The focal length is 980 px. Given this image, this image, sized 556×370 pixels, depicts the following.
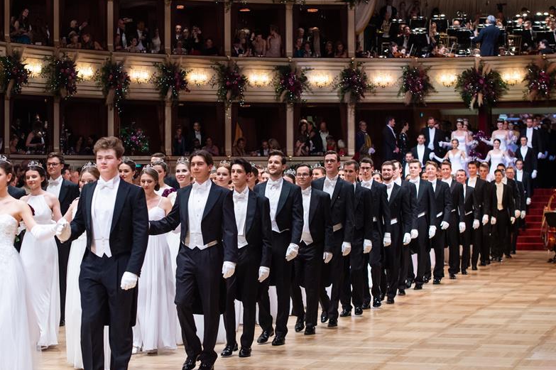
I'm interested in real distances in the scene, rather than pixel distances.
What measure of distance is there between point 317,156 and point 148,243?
17.6 m

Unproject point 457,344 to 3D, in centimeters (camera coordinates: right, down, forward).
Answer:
(176, 156, 967)

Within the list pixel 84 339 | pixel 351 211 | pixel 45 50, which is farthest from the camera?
pixel 45 50

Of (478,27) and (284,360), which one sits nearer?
(284,360)

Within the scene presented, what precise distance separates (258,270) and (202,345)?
102 cm

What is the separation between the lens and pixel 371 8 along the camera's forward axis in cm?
2828

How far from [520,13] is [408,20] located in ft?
12.7

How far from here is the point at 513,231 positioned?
21.7 metres

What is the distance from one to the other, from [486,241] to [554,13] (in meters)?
11.7

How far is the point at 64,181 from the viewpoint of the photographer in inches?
436

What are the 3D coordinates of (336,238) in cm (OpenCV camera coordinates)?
(67, 60, 1113)

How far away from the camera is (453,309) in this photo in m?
12.6

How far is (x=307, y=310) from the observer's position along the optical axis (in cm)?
1050

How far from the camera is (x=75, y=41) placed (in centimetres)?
2424

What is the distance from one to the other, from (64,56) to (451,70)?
10.6m

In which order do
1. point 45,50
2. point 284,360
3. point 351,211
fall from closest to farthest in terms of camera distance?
point 284,360, point 351,211, point 45,50

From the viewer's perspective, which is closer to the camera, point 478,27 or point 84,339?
point 84,339

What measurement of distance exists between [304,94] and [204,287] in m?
19.6

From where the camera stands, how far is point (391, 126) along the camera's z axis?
25833mm

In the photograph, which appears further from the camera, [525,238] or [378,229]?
[525,238]

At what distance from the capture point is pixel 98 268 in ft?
22.2

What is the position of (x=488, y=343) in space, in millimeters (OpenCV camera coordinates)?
(2078, 1560, 9708)

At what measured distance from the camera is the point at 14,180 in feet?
35.6
